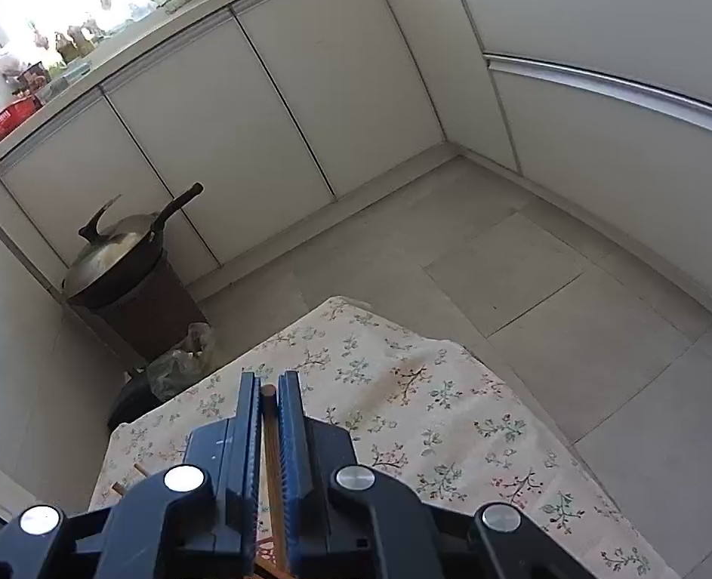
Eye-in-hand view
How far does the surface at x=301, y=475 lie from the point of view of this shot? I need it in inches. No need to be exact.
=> 3 inches
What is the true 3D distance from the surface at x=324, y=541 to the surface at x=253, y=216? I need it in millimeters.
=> 1314 millimeters
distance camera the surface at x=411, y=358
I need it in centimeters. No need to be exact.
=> 57 centimeters
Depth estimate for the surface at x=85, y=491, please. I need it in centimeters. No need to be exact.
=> 80 centimeters
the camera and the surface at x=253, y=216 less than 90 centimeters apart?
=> No
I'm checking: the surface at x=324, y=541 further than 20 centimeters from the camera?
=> No
